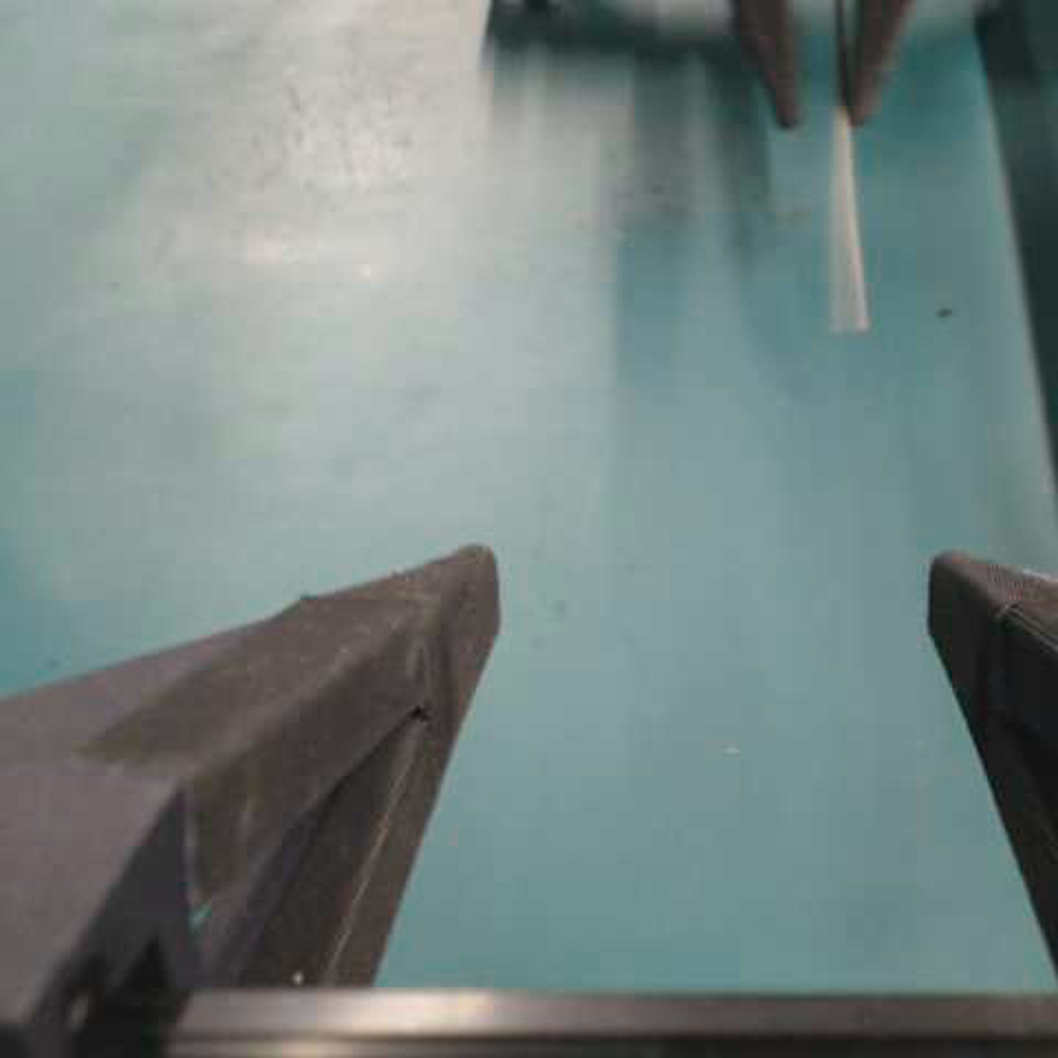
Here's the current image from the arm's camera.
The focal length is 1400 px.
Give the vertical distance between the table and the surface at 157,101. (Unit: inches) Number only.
0.0
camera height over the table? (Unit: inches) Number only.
9.0
